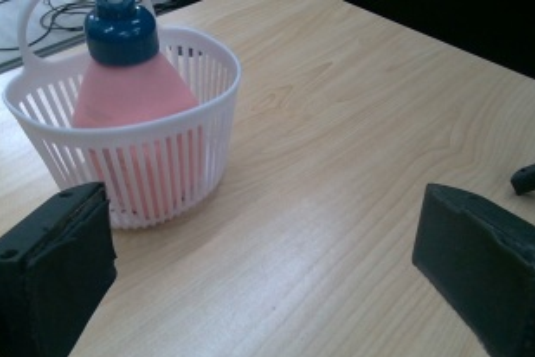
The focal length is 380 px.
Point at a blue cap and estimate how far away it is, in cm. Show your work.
Location: (122, 30)
Opposite edges: (85, 32), (156, 32)
Apparent size = 156 - 85 = 71 px
True size: about 3.6 cm
Distance from the camera = focal length * true size / apparent size = 380 * 3.6 / 71 = 19.3 cm
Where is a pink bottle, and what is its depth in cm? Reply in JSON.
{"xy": [134, 92], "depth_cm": 20.5}
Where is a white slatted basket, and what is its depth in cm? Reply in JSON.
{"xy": [134, 148], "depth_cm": 20.9}
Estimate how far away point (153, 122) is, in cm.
20.0
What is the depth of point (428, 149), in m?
0.340
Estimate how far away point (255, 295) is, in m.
0.244
